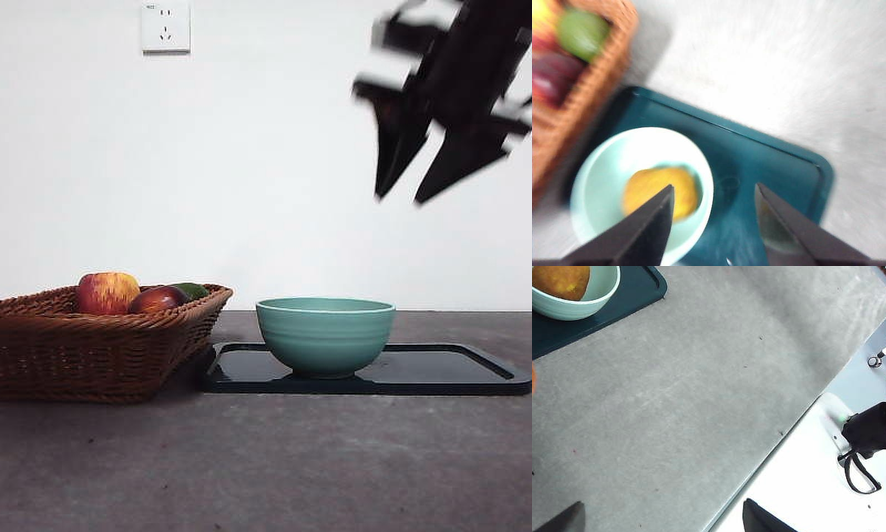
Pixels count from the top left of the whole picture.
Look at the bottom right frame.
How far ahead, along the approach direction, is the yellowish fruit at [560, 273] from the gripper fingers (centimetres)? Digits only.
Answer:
27.5
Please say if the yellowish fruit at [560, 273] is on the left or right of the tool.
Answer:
left
